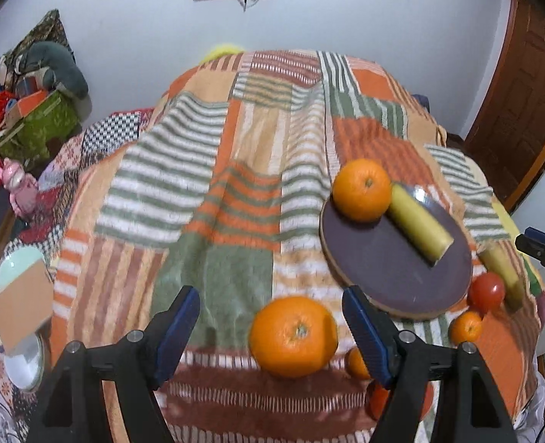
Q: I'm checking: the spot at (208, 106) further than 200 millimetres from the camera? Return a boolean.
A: true
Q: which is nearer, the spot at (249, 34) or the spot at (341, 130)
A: spot at (341, 130)
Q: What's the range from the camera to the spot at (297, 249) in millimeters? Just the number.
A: 225
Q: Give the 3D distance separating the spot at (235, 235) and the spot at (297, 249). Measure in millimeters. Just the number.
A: 64
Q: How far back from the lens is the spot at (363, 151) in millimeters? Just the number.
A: 345
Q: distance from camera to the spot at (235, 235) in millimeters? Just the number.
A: 236
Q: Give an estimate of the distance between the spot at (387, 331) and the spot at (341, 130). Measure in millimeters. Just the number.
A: 369
